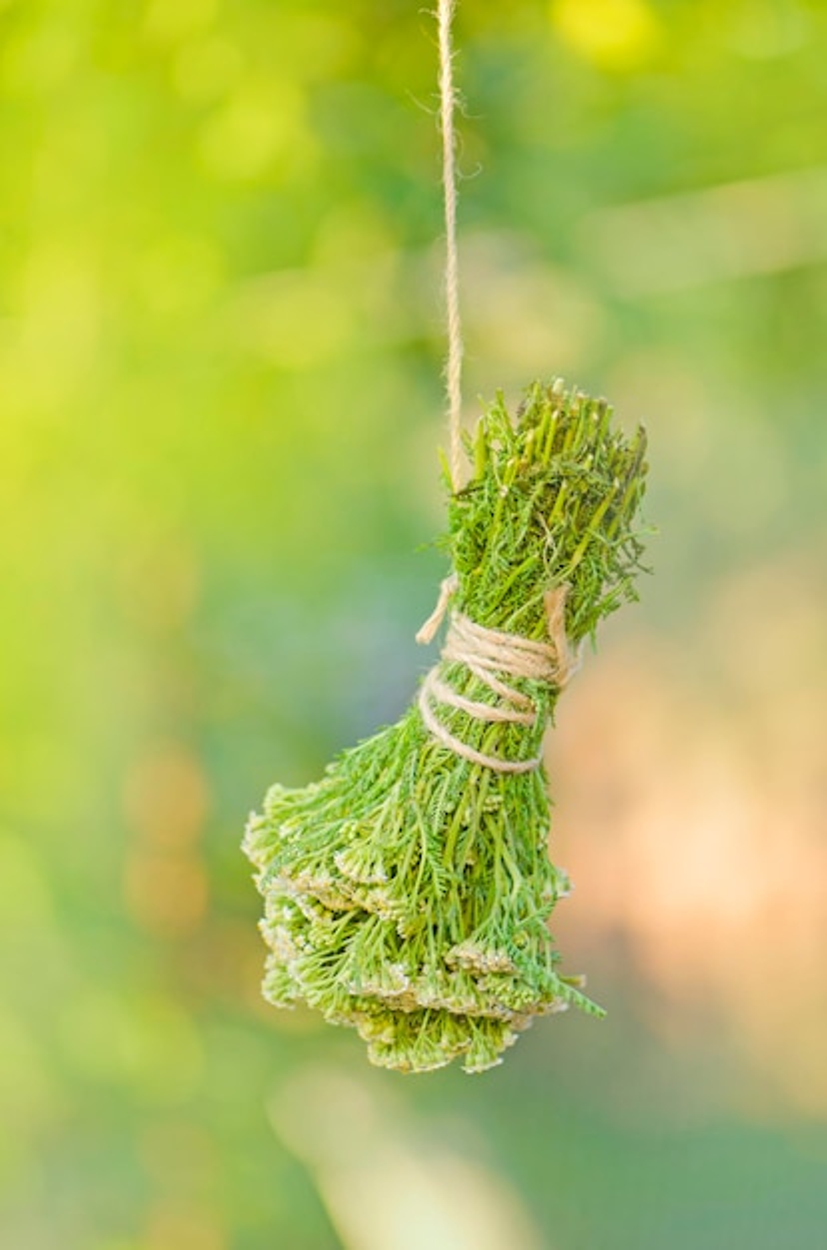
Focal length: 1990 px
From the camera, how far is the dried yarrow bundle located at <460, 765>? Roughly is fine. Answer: Around 27 inches
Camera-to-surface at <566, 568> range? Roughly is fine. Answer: Around 27 inches
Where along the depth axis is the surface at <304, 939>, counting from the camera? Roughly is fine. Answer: Around 27 inches
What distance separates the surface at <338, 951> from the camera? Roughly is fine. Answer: Around 27 inches
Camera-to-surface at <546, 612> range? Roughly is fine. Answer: Around 27 inches
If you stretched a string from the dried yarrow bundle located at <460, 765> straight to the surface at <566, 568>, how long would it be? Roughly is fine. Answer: Around 3 inches
